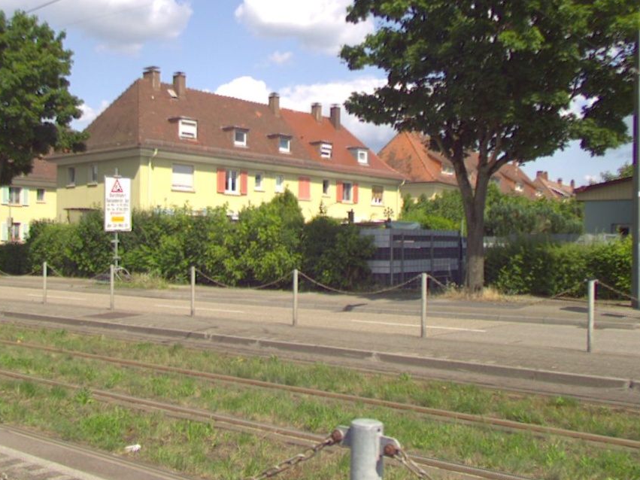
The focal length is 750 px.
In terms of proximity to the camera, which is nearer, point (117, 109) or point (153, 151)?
point (153, 151)

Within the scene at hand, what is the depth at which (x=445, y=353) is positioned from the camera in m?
10.2

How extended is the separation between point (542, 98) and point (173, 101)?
29.4 meters

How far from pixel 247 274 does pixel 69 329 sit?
13158 mm

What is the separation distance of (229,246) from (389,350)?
54.6 feet

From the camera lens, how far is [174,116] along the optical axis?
43.1m

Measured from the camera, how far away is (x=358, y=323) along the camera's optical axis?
17112 mm

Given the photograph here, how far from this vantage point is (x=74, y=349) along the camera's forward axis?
35.7ft

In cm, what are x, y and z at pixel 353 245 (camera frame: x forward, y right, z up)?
(2371, 97, -17)

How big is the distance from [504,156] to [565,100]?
2314mm

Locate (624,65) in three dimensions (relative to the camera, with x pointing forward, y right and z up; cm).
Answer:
(2127, 812, 459)

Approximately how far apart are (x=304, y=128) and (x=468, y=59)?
35.5 metres

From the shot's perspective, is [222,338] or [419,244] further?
[419,244]

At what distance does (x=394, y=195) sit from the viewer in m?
57.5

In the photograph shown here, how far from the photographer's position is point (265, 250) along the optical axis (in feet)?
86.0

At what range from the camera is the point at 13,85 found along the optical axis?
29117 mm

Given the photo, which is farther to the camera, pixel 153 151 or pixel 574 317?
pixel 153 151

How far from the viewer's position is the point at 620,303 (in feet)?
72.2

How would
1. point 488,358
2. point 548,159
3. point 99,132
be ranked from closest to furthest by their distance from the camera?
point 488,358 → point 548,159 → point 99,132

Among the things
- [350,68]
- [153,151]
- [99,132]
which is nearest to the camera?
[350,68]

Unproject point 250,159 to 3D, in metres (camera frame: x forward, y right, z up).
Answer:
(44.82, -4.21, 4.73)

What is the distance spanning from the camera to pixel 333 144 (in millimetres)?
55141

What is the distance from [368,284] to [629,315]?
830 centimetres
